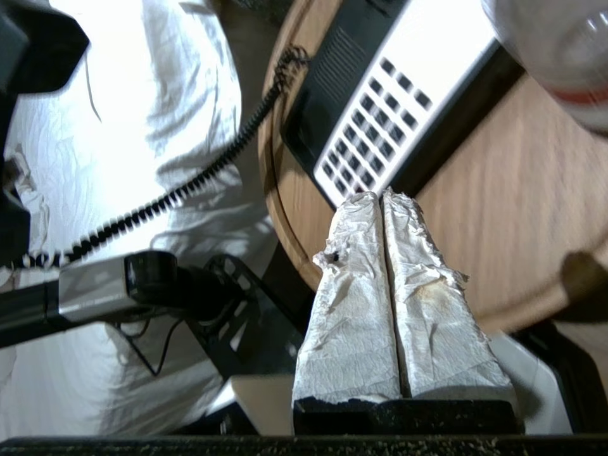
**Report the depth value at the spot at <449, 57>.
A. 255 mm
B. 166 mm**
A

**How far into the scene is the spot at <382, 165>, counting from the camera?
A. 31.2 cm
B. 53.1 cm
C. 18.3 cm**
A

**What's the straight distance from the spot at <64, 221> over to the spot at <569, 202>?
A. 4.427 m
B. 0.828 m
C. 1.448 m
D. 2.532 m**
B

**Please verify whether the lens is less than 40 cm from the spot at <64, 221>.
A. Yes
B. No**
B

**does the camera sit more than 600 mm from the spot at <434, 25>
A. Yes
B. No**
B

